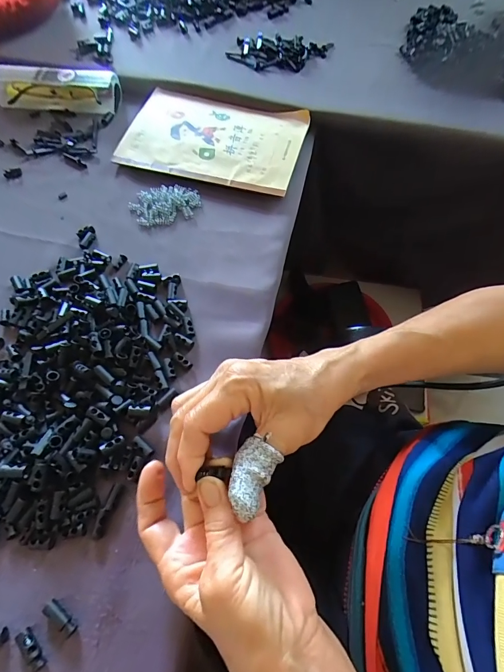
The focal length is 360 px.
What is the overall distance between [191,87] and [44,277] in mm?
322

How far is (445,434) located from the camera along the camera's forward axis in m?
0.340

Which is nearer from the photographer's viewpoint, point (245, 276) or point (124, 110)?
point (245, 276)

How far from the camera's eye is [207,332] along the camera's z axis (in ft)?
1.083

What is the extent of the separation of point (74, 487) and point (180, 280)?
0.198 metres

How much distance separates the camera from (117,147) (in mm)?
437

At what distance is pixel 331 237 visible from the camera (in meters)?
0.683

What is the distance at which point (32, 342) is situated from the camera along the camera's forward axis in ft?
1.016

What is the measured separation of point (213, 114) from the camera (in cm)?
45.9

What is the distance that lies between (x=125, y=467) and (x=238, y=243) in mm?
239

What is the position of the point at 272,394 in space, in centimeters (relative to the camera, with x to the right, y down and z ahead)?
(1.2, 3.5, 21.3)

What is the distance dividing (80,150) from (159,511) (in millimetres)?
424

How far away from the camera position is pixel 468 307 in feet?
0.959

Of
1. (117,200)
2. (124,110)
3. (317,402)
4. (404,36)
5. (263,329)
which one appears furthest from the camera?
(404,36)

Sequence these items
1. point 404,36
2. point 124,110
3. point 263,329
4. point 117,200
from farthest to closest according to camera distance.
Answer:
point 404,36, point 124,110, point 117,200, point 263,329

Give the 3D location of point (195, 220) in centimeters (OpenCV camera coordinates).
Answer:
(-6.2, -12.7, 39.5)

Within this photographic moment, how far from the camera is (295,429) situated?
215mm

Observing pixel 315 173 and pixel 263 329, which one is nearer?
pixel 263 329

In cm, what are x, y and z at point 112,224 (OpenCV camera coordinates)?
(-15.1, -12.0, 38.8)

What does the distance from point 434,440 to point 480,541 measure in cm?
12.1

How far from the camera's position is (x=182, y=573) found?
206 millimetres

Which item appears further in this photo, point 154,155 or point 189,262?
point 154,155

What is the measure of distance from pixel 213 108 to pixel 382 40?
293 mm
